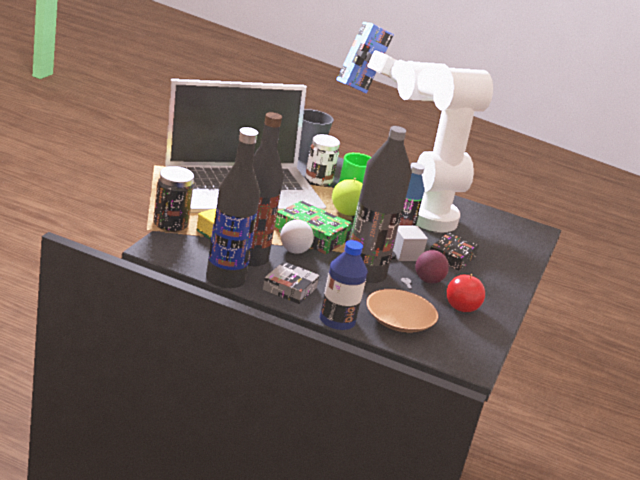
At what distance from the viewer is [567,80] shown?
464.7 cm

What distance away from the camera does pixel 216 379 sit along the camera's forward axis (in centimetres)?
163.3

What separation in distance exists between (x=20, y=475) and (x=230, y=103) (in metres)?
0.951

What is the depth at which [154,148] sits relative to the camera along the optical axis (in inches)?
154.30

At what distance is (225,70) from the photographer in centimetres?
486.7

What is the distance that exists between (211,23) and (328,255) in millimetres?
3690

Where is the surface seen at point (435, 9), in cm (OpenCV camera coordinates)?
(55.4, -110.7, 485.8)

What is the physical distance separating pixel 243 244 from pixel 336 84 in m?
3.233

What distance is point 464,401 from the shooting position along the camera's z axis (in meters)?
1.475

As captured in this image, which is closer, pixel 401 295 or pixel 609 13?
pixel 401 295

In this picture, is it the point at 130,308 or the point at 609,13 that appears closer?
the point at 130,308

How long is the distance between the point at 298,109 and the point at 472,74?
431 mm

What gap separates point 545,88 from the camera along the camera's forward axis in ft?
15.459

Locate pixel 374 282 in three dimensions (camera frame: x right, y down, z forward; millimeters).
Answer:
(108, 84, 2001)

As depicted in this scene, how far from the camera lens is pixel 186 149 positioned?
7.494 ft

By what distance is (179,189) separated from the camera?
1.989 metres

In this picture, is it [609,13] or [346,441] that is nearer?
[346,441]
